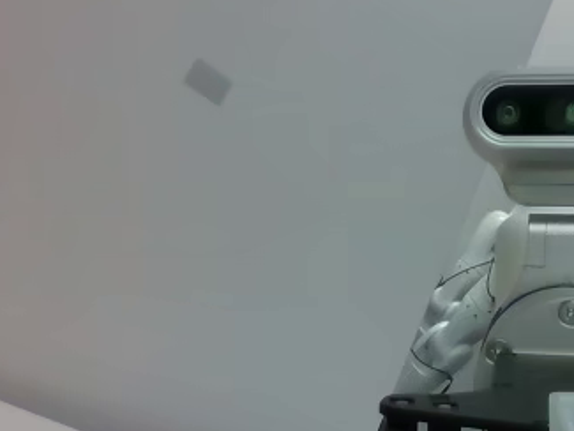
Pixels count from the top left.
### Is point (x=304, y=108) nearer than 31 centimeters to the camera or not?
No.

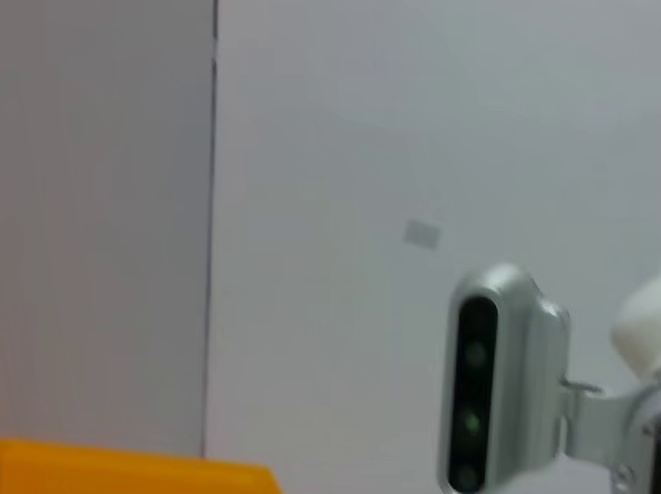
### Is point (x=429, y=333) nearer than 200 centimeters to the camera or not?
Yes.

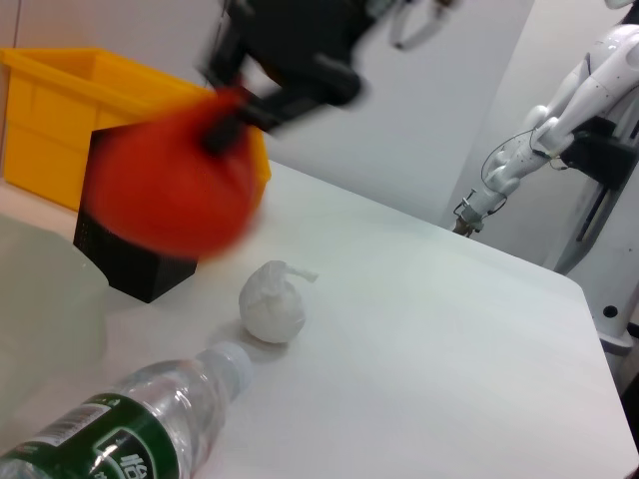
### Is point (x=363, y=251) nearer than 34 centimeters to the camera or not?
No.

